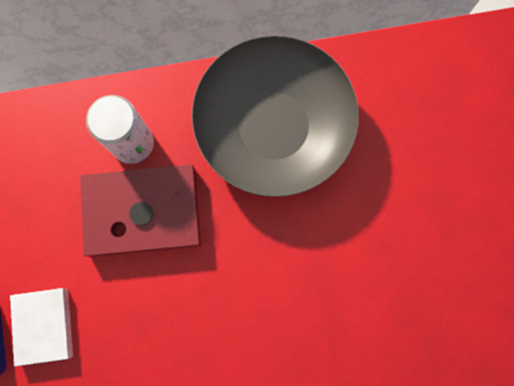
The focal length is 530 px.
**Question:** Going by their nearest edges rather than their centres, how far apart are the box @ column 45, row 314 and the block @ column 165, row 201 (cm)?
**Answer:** About 5.4 centimetres

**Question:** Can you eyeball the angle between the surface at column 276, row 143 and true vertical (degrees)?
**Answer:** About 90 deg

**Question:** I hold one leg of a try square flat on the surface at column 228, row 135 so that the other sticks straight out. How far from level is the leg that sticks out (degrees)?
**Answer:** About 69 deg

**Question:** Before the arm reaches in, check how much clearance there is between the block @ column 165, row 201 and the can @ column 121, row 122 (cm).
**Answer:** About 1.6 centimetres

